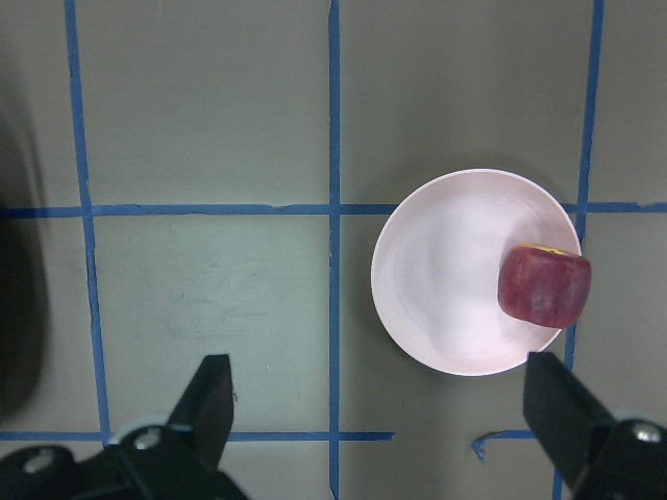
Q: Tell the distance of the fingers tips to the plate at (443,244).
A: I estimate 32.4 cm.
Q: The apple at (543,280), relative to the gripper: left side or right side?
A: That's right.
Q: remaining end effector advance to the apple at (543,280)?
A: Approximately 24.7 cm.
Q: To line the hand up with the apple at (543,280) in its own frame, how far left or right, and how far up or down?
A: You'd move 15.1 cm to the right and 3.9 cm down.
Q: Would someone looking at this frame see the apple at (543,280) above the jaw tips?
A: Yes.
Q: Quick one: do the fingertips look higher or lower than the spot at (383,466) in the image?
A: In the image, the fingertips appear higher than the spot at (383,466).
